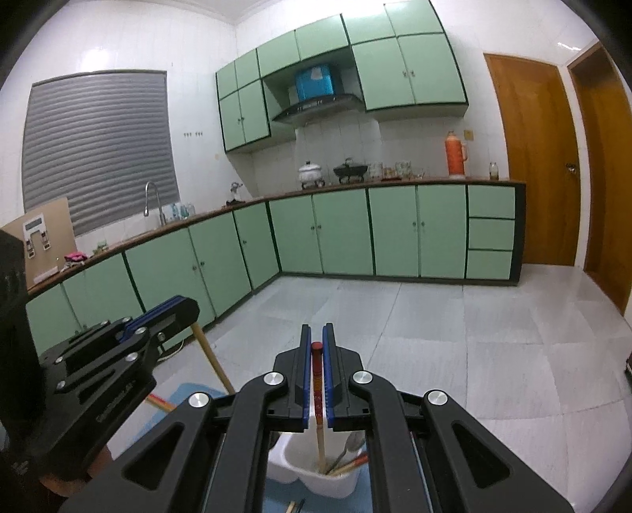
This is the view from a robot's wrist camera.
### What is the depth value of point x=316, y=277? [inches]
I'd estimate 88.6 in.

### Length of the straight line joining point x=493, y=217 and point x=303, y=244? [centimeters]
Roughly 158.6 cm in a straight line.

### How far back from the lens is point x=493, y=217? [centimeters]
Looks like 132.6 cm.

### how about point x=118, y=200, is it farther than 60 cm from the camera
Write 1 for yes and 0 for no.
1

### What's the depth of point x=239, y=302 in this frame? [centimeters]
Depth: 198.1 cm.

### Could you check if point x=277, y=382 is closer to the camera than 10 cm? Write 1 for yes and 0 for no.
1

